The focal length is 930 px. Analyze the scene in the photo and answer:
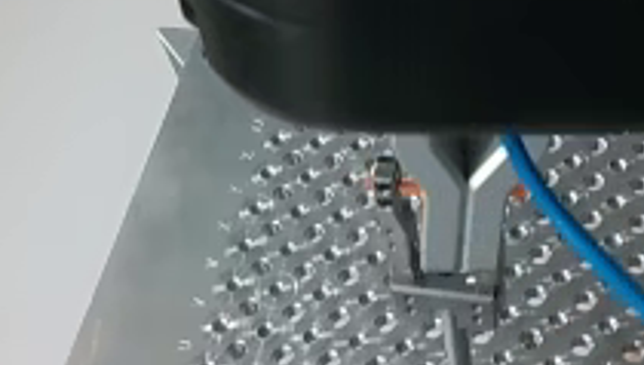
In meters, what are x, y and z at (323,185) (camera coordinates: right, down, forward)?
(0.001, 0.001, 0.430)

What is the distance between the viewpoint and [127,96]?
4.727ft

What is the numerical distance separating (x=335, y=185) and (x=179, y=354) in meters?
0.102

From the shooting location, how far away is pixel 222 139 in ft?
1.500

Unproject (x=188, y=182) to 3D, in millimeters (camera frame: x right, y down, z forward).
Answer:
(-63, 0, 445)

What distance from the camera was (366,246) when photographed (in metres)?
0.406

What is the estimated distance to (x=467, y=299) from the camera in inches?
9.73

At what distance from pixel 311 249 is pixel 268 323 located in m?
0.039

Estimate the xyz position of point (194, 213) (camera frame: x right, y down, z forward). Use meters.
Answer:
(-0.058, 0.014, 0.434)

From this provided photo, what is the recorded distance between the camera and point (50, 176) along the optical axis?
4.528ft

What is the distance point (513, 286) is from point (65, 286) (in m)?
0.980

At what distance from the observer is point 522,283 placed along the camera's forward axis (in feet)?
1.251

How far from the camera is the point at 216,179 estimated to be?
0.444 metres

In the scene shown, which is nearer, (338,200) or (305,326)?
(305,326)

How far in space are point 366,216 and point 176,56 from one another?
16.7cm

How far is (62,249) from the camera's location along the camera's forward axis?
130.5 cm

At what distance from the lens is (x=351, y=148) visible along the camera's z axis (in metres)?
0.439

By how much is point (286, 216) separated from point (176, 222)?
0.052 m

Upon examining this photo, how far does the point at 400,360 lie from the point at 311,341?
38 mm
